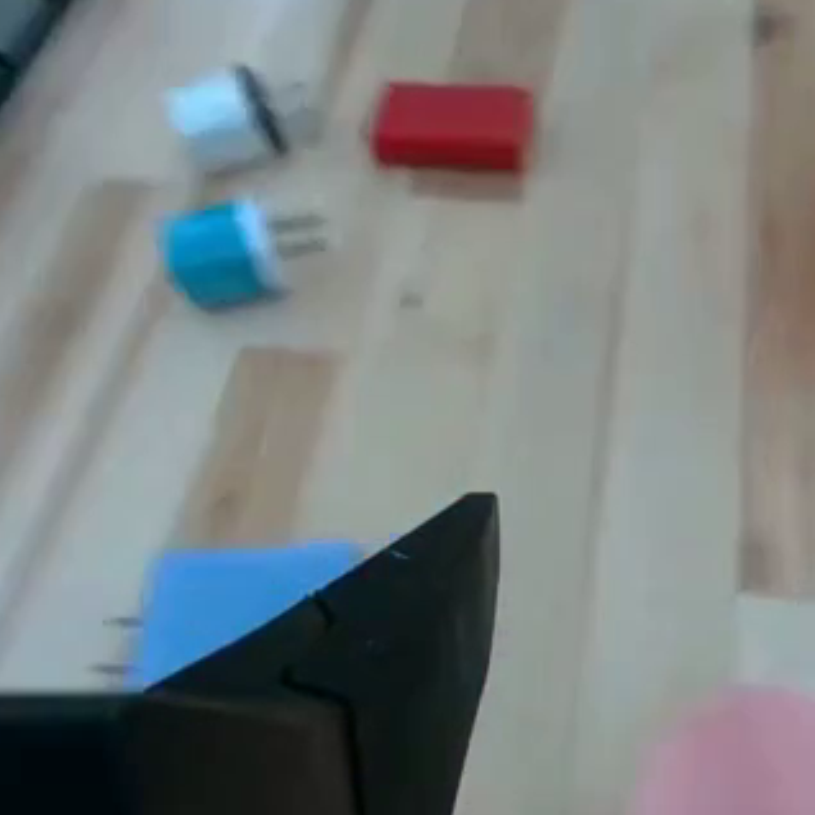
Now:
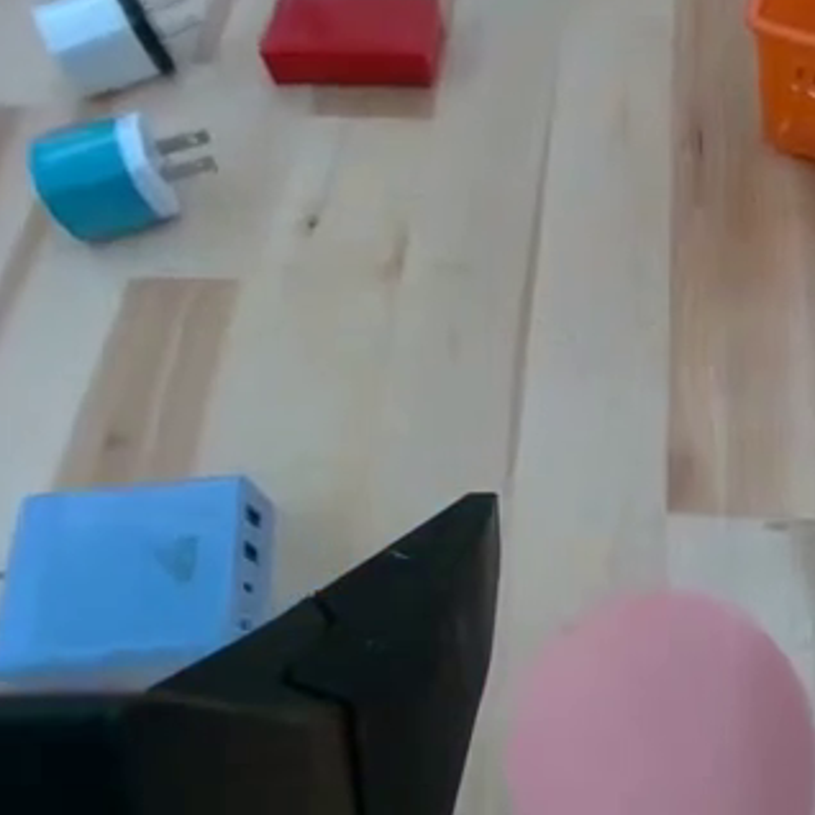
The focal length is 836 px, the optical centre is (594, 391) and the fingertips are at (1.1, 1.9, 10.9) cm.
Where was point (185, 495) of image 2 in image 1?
[297, 559]
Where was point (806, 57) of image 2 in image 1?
out of view
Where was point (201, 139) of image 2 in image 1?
[312, 222]
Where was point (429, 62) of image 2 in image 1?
[519, 151]
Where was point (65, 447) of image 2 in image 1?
[179, 505]
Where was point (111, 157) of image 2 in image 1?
[233, 238]
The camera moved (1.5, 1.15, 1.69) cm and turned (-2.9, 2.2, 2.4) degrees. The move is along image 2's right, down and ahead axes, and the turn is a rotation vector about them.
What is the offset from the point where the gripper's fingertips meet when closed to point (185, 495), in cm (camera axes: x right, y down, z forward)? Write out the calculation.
Same point in image 1: (297, 559)
Lens distortion: small
Without the rotation = (297, 559) rotated by (2.9, -2.2, -2.4) degrees = (270, 530)
Parallax in x = 270 - 185 = 85 px
Pixels from centre = 270 - 594 = -324 px
Depth = (focal length * move right - pixels from centre * move ahead) / parallax = (836 * 1.5 - (-324) * 1.69) / 85 = (1254 - (-547.56)) / 85 = 1801.56 / 85 = 21.2 cm
Right of the camera = (x - centre x) * depth / focal length = (185 - 594) * 21.2 / 836 = -10.4 cm
Down from the camera = (y - centre y) * depth / focal length = (495 - 391) * 21.2 / 836 = 2.6 cm
From the fingertips = (right, down, depth) - fingertips = (-10.4, 2.6, 21.2) - (1.1, 1.9, 10.9) = (-11.5, 0.7, 10.3) cm
Is that point where the fingertips would close? no
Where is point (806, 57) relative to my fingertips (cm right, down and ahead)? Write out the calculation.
Same point in image 1: out of view, so can't triangulate
Depth by eye ~ 24.9 cm
Right of the camera = (x - centre x) * depth / focal length = (806 - 594) * 24.9 / 836 = 6.3 cm
Down from the camera = (y - centre y) * depth / focal length = (57 - 391) * 24.9 / 836 = -9.9 cm
From the fingertips = (right, down, depth) - fingertips = (6.3, -9.9, 24.9) - (1.1, 1.9, 10.9) = (5.2, -11.8, 14.0) cm
Is that point where the fingertips would close? no
